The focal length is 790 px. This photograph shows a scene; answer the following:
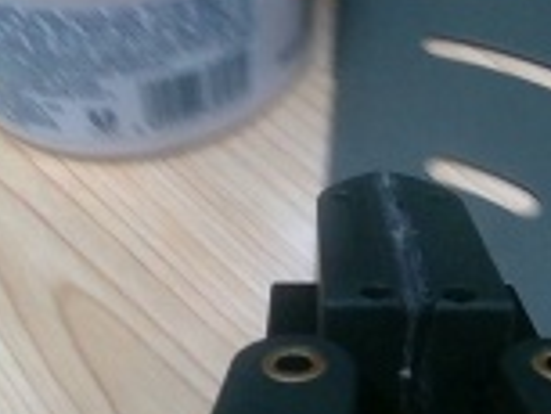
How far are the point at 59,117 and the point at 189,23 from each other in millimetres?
38

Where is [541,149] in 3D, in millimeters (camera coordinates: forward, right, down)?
(181, 62, -13)

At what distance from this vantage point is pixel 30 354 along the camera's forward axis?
15.4 cm

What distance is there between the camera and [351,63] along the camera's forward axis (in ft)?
0.648

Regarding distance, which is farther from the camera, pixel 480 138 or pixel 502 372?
pixel 480 138

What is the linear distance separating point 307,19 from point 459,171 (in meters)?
0.052

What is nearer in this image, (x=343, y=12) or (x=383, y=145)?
(x=383, y=145)

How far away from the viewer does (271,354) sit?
0.075 meters

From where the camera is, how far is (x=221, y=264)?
0.165 m

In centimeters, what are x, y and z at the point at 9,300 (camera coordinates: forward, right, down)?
(16.1, -5.4, 1.9)

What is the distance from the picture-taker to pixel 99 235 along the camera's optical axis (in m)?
0.170

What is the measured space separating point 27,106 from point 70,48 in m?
0.024

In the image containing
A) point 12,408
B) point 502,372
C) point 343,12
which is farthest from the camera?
point 343,12

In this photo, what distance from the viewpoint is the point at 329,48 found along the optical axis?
0.199 meters

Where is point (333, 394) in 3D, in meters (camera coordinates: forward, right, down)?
(0.069, 0.005, 0.016)

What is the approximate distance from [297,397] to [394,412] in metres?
0.017

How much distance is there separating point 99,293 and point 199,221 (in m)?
0.026

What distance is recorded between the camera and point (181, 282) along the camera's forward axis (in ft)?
0.533

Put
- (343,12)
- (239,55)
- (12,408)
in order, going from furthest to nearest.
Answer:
(343,12) → (239,55) → (12,408)

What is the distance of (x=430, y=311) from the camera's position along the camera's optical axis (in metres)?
0.079

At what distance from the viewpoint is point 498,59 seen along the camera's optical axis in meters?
0.200

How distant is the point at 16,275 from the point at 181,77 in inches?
2.12

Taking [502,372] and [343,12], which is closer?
[502,372]
